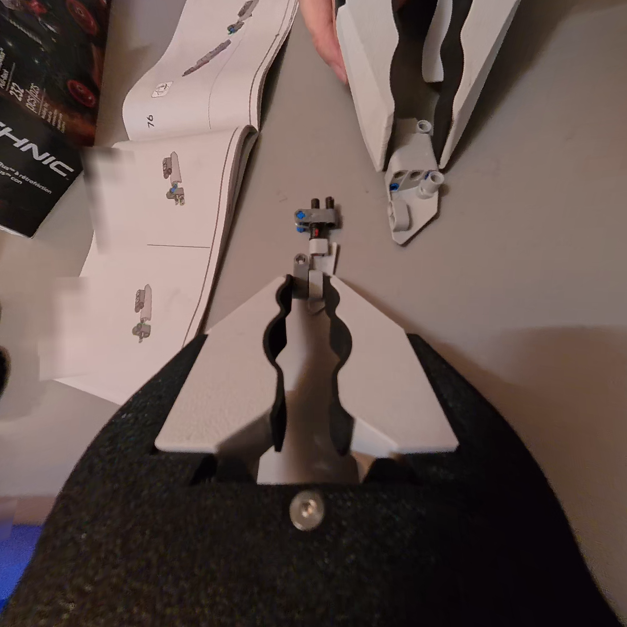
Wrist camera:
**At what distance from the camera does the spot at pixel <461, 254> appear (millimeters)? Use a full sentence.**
In camera coordinates, the spot at pixel <461, 254> has a depth of 139 mm.

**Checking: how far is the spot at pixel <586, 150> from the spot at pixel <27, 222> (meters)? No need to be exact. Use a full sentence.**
The spot at pixel <27, 222> lies at a distance from the spot at pixel <586, 150> of about 0.39 m.

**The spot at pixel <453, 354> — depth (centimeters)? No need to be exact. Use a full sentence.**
In camera coordinates, the spot at pixel <453, 354> has a depth of 13 cm.

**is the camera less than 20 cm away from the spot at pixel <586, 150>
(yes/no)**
yes

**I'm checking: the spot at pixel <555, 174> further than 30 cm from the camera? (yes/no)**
no

